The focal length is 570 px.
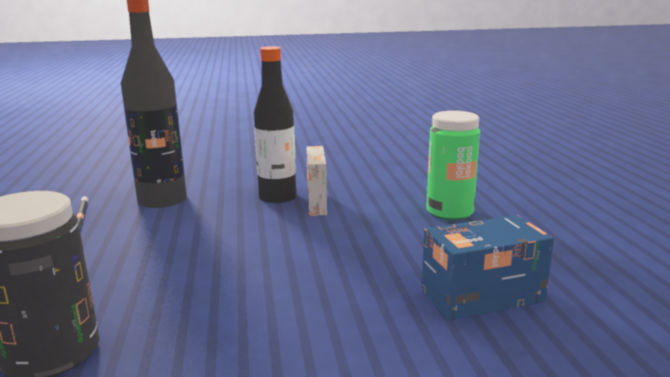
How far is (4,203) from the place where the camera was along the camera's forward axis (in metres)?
0.494

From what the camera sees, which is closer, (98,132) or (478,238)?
(478,238)

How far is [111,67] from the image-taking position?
2.250 m

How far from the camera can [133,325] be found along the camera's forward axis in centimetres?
58.1

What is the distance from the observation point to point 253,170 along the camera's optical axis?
1.040 meters

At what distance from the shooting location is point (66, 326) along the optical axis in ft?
1.630

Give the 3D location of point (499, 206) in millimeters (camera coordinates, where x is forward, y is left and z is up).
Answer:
(863, -248, -28)

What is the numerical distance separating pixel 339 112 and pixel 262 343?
984mm

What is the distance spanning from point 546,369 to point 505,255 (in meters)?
0.115

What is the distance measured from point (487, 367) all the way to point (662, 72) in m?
1.858

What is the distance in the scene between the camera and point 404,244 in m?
0.747

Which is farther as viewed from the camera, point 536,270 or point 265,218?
point 265,218

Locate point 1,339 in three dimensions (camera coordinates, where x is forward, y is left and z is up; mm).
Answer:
(485, 281, -128)

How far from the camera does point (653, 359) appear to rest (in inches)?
20.44

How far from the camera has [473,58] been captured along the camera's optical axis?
236.6cm

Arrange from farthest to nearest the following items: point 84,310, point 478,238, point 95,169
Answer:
1. point 95,169
2. point 478,238
3. point 84,310

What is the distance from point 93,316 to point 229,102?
1.126 meters
